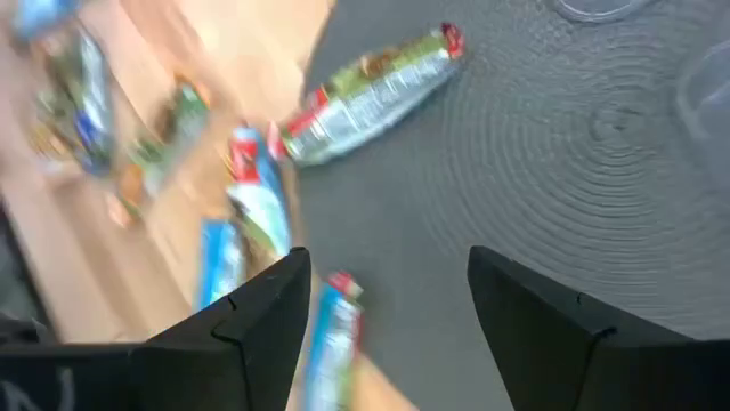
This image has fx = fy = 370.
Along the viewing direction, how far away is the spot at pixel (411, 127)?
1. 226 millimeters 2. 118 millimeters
1

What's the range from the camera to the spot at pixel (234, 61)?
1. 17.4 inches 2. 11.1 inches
2

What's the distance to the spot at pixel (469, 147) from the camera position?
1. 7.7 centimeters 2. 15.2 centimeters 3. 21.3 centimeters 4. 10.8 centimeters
3

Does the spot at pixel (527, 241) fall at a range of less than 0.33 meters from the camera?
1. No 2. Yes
2

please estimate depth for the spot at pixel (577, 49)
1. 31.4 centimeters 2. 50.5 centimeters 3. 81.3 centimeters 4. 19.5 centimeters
4

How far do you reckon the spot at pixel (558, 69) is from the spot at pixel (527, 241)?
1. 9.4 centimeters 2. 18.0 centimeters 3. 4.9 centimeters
1

